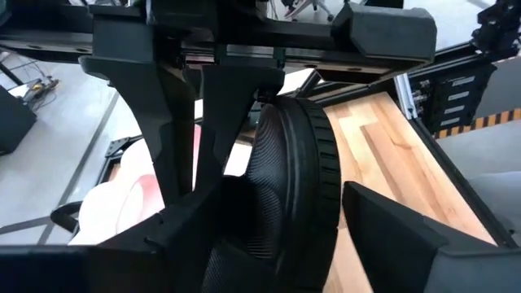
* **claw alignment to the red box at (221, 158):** not in frame
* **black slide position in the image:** (294, 183)
